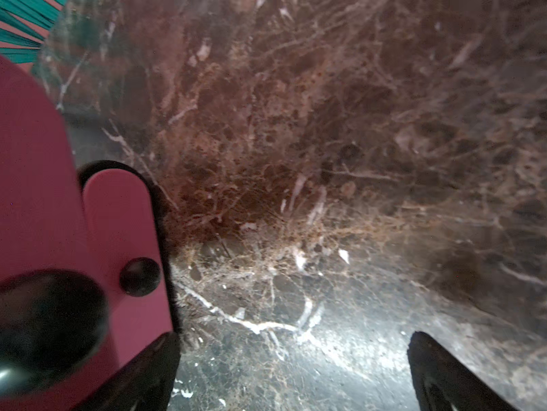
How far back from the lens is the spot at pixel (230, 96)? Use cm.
about 17.4 cm
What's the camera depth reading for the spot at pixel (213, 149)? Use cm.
about 18.9 cm
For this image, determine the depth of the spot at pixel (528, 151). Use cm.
about 8.3 cm
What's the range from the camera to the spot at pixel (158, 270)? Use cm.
about 21.4 cm
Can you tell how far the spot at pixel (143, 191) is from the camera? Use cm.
about 22.3 cm
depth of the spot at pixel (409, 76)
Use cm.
about 10.5 cm
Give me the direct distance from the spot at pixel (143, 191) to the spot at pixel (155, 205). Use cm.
about 2.6 cm
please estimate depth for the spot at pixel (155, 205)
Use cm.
about 24.6 cm
